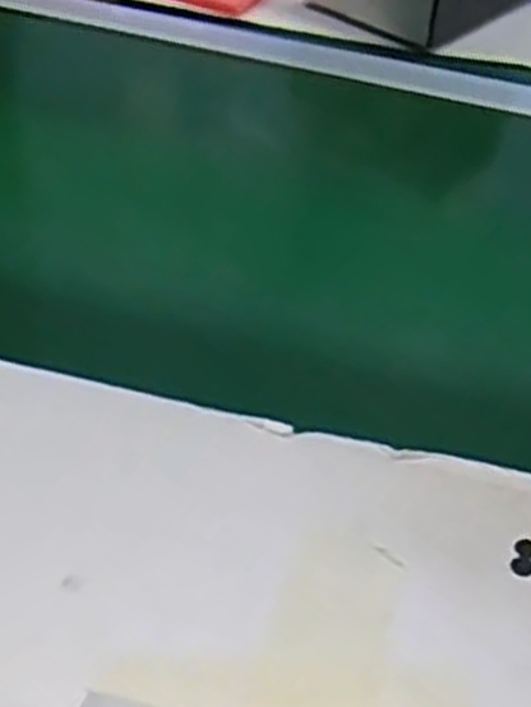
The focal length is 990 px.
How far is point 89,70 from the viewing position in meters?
1.100

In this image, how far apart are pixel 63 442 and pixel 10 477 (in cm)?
2.7

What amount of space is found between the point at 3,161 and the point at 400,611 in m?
0.850

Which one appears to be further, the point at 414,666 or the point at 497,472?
the point at 497,472

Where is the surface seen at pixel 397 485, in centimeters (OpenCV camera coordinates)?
(5.7, 5.7, 42.1)

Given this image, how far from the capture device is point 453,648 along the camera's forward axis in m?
0.363

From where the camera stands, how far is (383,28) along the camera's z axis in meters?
0.788

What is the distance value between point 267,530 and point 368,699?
8.5 centimetres

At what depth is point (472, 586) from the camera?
386 millimetres

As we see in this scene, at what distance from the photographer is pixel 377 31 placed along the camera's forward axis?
0.792 meters

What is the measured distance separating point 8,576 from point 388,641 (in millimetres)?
149

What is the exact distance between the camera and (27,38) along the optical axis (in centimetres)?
102.1

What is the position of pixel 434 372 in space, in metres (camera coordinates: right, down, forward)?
(0.247, 0.030, 1.447)

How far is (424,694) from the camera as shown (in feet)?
1.136

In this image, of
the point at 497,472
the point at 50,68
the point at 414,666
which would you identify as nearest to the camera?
the point at 414,666

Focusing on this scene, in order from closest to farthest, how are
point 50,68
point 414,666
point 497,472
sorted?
point 414,666, point 497,472, point 50,68

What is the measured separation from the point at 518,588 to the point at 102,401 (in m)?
0.195

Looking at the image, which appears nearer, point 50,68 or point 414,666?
point 414,666

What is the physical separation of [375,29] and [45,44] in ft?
1.302

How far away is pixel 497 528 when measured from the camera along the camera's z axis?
41.0 cm

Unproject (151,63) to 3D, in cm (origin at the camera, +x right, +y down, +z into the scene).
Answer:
(-12.6, -31.6, 114.8)

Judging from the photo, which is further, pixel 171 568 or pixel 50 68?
pixel 50 68

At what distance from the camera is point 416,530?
404 mm
